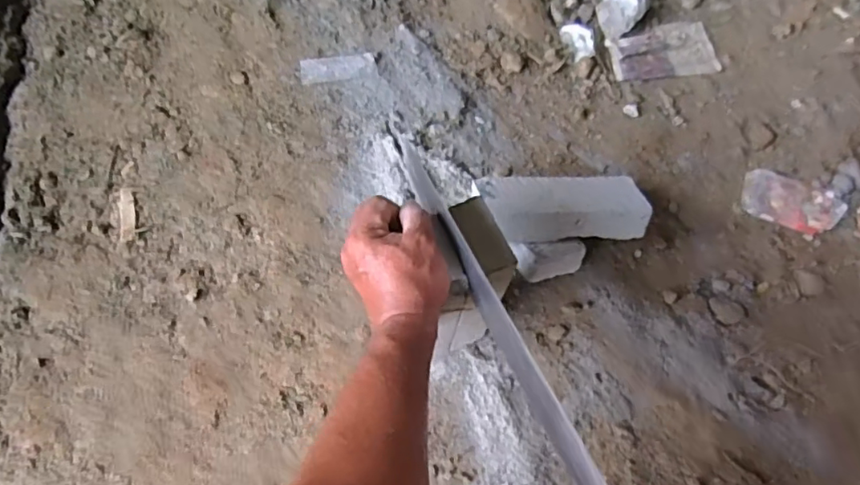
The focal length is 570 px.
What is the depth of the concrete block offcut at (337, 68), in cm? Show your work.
Edges: (299, 73), (375, 64)
Physical size: about 10.7 cm
Size in pixels = sqrt((375 - 299)^2 + (73 - 64)^2) = 77 px
Depth = focal length * physical size / size in pixels = 570 * 10.7 / 77 = 79.2 cm
